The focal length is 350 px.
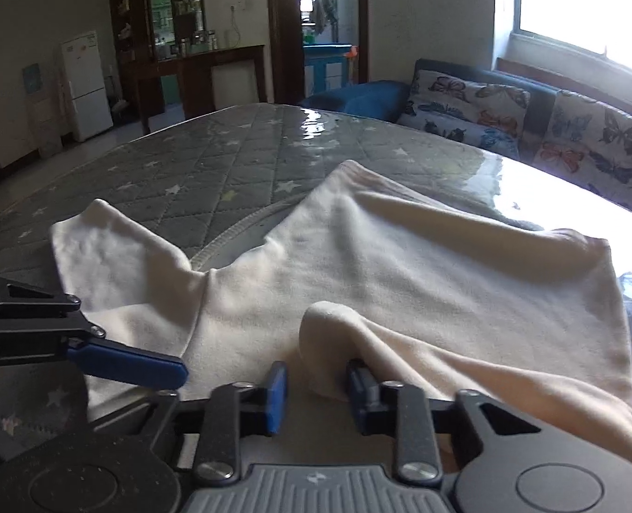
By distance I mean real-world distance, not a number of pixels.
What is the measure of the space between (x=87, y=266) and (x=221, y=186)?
0.168 metres

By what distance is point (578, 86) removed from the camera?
4.606 feet

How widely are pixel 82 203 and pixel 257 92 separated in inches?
104.18

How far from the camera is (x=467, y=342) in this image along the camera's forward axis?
0.604ft

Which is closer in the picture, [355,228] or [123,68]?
[355,228]

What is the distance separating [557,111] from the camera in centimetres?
123.9

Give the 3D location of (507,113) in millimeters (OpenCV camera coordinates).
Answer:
(916, -714, 1391)

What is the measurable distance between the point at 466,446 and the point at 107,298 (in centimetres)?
24.0

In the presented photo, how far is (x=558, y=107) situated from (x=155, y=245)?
5.756ft

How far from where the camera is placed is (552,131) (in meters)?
1.286

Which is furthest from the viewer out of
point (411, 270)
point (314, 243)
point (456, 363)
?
point (314, 243)

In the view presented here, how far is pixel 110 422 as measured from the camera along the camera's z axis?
0.215 ft

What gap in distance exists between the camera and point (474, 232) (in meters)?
0.261

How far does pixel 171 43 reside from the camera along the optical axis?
387.3 centimetres

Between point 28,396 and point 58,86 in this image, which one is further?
point 58,86

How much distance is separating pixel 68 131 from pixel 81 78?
74.4cm

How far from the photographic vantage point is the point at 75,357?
0.123 metres

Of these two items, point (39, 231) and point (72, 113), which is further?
point (72, 113)

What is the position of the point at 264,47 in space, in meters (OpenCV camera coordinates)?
(-0.404, -1.676, 2.377)

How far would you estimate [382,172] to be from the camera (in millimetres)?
380

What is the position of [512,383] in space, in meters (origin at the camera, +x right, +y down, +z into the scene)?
(0.096, 0.060, 0.140)

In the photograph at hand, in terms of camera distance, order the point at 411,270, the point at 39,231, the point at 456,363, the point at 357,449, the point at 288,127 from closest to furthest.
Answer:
the point at 357,449 → the point at 456,363 → the point at 411,270 → the point at 39,231 → the point at 288,127

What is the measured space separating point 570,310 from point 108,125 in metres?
4.902
